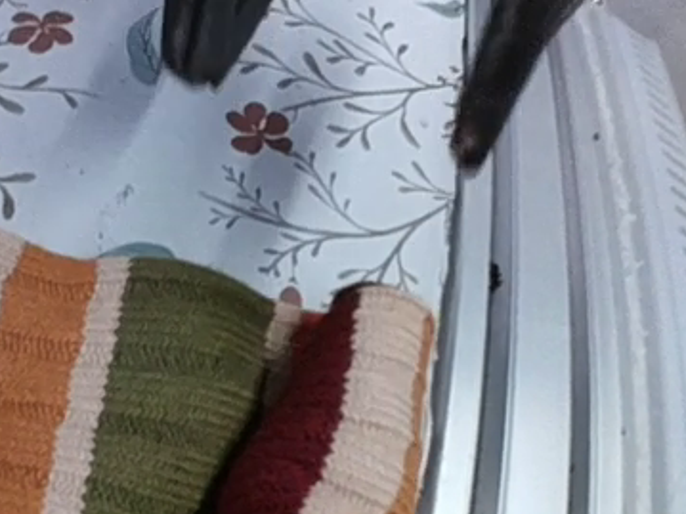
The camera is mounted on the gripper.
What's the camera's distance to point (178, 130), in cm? 15.1 centimeters
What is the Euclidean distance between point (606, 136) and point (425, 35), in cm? 8.4 centimeters
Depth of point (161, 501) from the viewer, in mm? 89 millimeters
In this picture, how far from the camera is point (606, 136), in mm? 242 millimeters
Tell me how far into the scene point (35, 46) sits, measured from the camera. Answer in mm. 144 millimeters
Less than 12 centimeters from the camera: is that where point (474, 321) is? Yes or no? no
